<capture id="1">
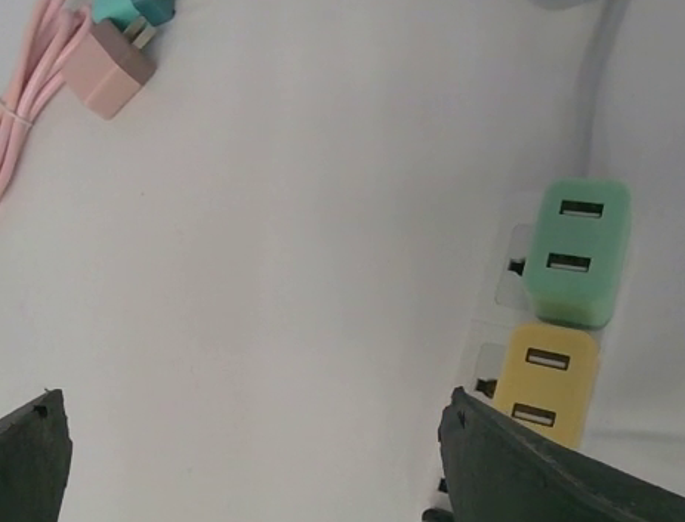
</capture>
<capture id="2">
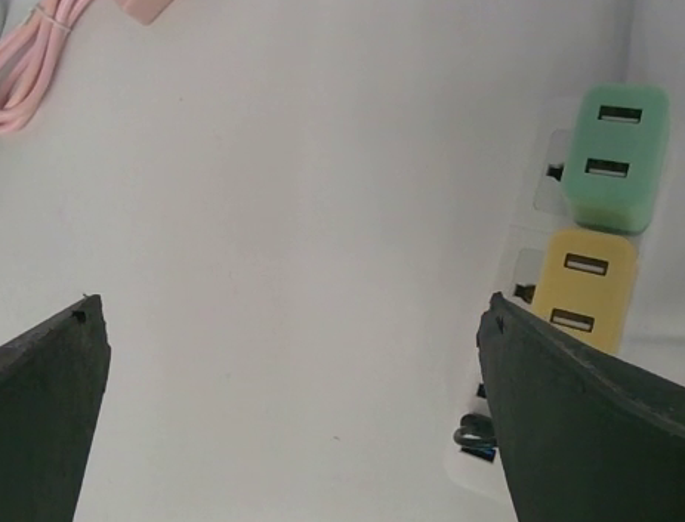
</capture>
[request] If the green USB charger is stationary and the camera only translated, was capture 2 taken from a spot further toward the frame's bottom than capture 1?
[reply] yes
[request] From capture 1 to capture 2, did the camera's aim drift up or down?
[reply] down
